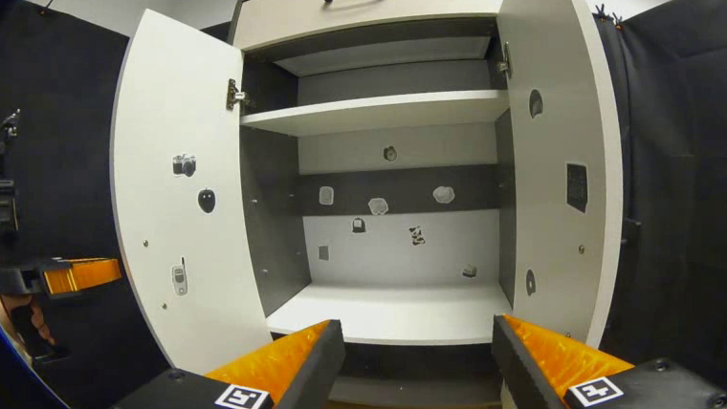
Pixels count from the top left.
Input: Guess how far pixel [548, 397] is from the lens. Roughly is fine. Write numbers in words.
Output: seven centimetres
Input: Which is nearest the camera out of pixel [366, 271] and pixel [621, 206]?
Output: pixel [621, 206]
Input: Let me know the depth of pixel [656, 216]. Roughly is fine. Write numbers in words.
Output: sixty-nine centimetres
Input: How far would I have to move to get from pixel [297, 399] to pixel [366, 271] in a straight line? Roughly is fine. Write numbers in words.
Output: seventy-six centimetres
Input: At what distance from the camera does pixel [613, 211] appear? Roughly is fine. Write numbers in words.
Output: sixteen centimetres
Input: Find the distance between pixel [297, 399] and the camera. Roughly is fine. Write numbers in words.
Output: eight centimetres
